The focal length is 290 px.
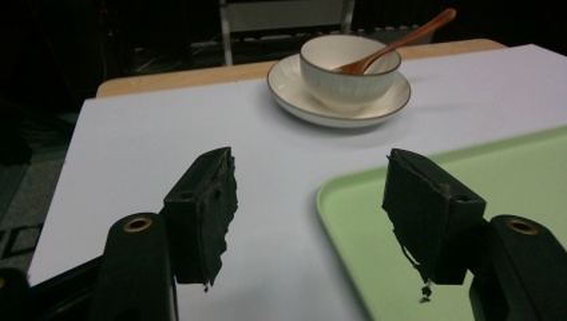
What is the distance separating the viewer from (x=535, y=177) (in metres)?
0.292

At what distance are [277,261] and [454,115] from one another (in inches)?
12.10

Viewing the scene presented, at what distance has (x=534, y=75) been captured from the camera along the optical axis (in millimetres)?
474

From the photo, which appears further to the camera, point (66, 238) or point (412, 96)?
point (412, 96)

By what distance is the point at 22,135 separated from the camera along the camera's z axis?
3.739 feet

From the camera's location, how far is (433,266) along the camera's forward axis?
0.078m

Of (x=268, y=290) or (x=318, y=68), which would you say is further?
(x=318, y=68)

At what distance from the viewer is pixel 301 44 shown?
2.135 metres

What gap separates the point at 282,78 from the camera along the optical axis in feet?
1.301

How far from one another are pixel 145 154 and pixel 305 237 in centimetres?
19.1

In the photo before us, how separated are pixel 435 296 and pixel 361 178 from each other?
112 millimetres

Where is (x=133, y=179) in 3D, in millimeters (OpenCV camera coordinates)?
(-145, 18, 278)

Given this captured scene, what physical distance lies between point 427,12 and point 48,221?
2928 millimetres

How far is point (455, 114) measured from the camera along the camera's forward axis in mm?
379

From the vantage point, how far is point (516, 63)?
1.664 ft

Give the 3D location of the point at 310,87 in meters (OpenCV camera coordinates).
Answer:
(0.031, -0.084, 0.331)

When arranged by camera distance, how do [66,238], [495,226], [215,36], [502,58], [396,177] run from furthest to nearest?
1. [215,36]
2. [502,58]
3. [66,238]
4. [396,177]
5. [495,226]

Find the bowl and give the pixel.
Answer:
(345, 87)
